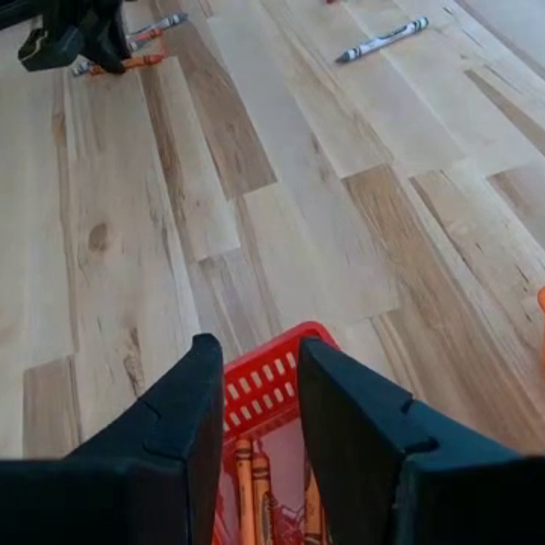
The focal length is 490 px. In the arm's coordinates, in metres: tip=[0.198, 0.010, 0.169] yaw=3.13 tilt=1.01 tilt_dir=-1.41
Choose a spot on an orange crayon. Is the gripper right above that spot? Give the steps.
Orange crayon: pixel (242, 448)
Spot straight below the gripper: (334, 508)
Gap right in the image ≈ -0.046 m
Gap up in the image ≈ 0.031 m
Image right, in the arm's axes = (cos(yaw), sin(yaw)) = (cos(3.13), sin(3.13)) = (-1.000, 0.012)
Image up, in the arm's axes = (-sin(yaw), cos(yaw)) = (-0.012, -1.000)
Move = gap right · image right + gap up · image up = -0.046 · (-1.000, 0.012) + 0.031 · (-0.012, -1.000) = (0.046, -0.032) m
Target = tip + move = (0.198, 0.010) + (0.046, -0.032) = (0.244, -0.022) m
Distance to move = √(0.046² + (-0.032)²) = 0.056 m
Lined up (within 0.02 m)? 0.056 ≥ 0.02, so no
